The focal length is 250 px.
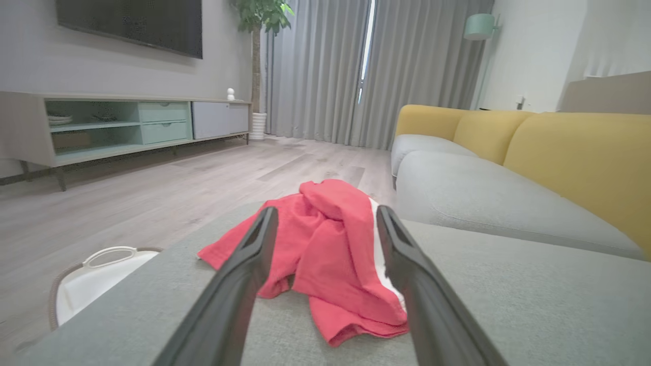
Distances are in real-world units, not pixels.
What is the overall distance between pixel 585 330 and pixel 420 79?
3.585 m

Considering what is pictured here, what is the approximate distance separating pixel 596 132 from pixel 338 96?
10.026 feet

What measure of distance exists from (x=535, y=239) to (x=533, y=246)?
0.241 metres

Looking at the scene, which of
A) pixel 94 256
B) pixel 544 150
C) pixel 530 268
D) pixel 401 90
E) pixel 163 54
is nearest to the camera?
pixel 530 268

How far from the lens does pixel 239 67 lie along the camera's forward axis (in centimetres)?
303.5

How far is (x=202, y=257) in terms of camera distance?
312mm

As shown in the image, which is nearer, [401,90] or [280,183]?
[280,183]

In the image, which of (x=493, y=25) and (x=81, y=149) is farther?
(x=493, y=25)

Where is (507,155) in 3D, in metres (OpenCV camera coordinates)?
(1.092, -0.234, 1.474)

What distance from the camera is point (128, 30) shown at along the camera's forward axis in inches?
63.97

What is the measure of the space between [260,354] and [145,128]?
195.5 centimetres

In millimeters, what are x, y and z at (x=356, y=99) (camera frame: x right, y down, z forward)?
(437, -1344, 3520)

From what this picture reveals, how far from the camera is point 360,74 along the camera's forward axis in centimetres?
341.1

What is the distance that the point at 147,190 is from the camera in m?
1.418

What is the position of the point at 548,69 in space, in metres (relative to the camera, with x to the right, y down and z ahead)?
(1.549, -0.870, 1.657)

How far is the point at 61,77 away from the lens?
1.389 meters

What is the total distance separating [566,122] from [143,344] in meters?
1.558

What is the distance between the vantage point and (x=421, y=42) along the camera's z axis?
3137mm

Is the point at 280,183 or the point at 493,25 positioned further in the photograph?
the point at 493,25

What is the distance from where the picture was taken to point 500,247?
0.410 metres

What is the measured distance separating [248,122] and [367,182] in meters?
1.672

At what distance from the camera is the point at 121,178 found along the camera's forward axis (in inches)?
60.64

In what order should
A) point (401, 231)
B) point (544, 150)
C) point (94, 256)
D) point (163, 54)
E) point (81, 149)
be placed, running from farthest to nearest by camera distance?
1. point (163, 54)
2. point (81, 149)
3. point (544, 150)
4. point (94, 256)
5. point (401, 231)
